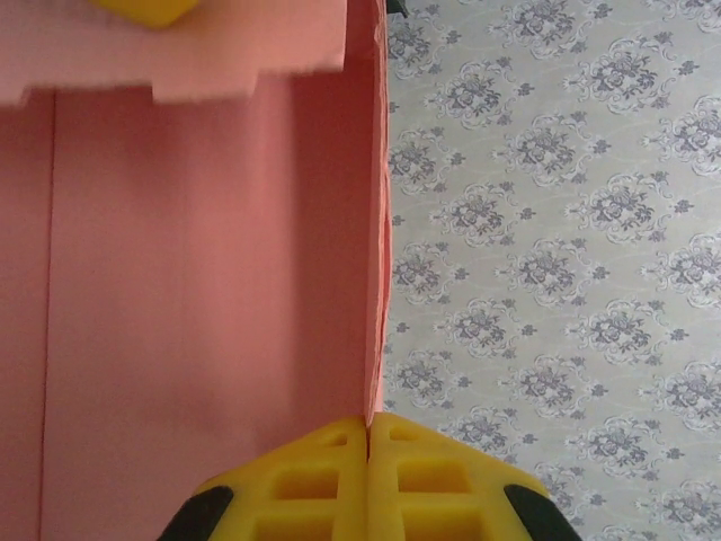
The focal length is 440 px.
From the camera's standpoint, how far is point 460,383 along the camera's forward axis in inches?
18.44

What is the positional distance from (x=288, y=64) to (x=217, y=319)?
0.331 feet

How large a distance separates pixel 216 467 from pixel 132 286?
2.81 inches

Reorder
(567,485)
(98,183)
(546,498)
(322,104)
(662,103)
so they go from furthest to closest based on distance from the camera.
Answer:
(567,485) > (662,103) > (98,183) > (322,104) > (546,498)

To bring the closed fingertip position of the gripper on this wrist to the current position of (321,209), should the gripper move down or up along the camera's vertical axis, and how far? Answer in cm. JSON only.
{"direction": "up", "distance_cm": 5.5}

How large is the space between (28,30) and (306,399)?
0.372ft

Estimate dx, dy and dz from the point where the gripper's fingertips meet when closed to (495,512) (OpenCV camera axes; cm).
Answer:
(1.6, -0.4, -3.6)

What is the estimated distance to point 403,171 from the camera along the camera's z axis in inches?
17.93

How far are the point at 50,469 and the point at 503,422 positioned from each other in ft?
1.34

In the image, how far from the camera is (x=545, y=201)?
418mm

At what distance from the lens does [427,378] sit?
18.84 inches

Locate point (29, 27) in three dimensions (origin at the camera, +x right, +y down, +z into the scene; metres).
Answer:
(-0.061, -0.045, 0.081)

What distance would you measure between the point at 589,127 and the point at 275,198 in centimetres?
36.2

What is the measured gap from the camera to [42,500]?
16.0cm

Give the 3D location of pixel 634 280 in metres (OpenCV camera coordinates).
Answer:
(0.253, 0.008, 0.404)

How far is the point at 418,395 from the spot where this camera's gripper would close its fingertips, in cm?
40.8

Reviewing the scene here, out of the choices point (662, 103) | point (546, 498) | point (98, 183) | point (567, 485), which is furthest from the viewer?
point (567, 485)

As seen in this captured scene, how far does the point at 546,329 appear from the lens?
17.09 inches

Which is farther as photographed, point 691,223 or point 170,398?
point 691,223

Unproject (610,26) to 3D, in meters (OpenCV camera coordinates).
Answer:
(0.217, -0.214, 0.381)

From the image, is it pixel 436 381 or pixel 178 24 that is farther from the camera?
pixel 436 381

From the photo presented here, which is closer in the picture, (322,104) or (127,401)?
(322,104)

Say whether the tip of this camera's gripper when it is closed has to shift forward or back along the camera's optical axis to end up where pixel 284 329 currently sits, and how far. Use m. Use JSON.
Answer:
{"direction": "forward", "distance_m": 0.052}

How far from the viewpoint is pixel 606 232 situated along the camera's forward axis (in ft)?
1.33

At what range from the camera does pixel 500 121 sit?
0.42 metres

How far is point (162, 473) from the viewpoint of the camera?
6.34 inches
